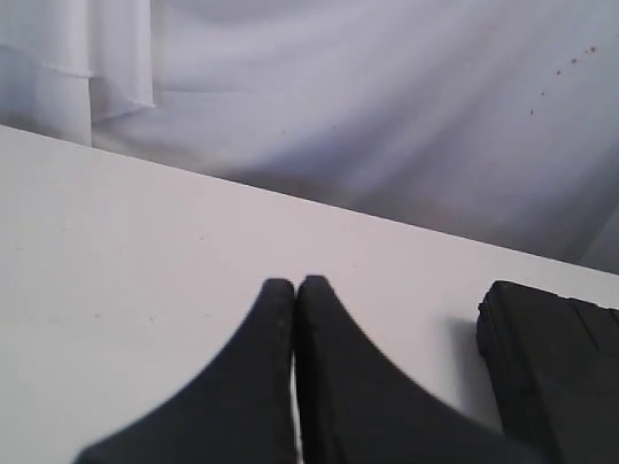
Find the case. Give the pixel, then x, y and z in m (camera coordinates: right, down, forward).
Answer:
[575,388], at (0.194, 0.113, 0.433)

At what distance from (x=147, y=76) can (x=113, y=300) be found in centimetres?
43.6

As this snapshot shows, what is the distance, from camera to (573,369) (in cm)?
45.3

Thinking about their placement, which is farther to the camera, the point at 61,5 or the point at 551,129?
the point at 551,129

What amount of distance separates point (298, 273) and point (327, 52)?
0.38m

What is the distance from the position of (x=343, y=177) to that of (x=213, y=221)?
1.045ft

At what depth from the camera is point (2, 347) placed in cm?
41.6

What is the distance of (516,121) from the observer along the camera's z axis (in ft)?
2.82

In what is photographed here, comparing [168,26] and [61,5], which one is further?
[168,26]

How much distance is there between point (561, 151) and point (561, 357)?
513 millimetres

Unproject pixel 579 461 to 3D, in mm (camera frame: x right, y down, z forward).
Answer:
(168, 142, 373)

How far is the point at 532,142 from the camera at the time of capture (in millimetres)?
877

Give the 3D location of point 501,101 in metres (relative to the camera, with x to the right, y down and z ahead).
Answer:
(0.286, -0.195, 0.844)

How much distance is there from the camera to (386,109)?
0.84 meters

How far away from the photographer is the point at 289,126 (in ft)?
2.80

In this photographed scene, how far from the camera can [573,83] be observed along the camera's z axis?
32.77 inches

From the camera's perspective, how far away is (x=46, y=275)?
0.49 metres

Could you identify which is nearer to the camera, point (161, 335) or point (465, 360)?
point (161, 335)
